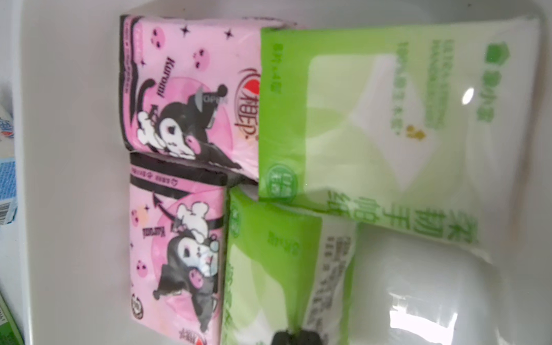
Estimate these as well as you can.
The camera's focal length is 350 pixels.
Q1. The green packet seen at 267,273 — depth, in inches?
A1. Roughly 4.1 inches from the viewpoint.

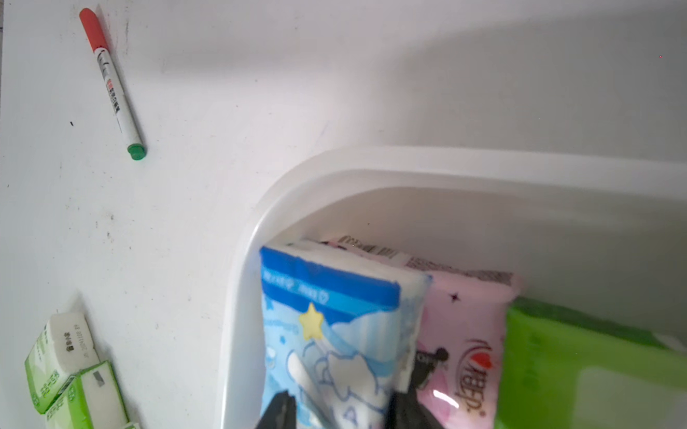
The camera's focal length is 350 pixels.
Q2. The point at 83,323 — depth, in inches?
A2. Roughly 11.7 inches from the viewpoint.

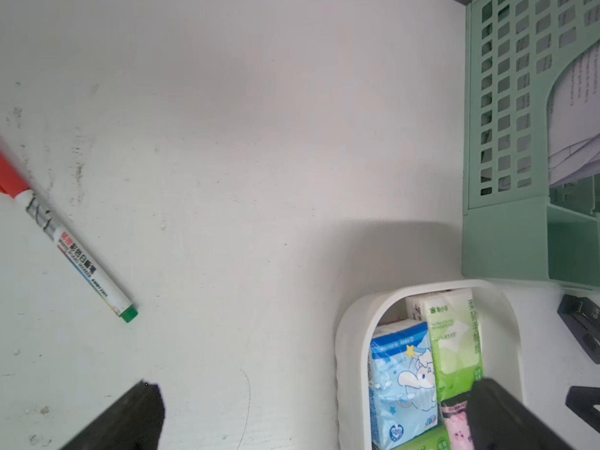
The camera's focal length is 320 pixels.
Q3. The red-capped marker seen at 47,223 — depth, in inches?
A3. Roughly 8.5 inches from the viewpoint.

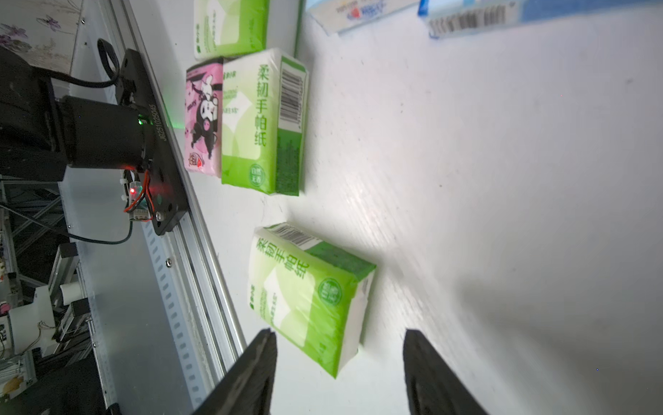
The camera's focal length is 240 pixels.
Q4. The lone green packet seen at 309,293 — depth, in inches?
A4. Roughly 4.9 inches from the viewpoint.

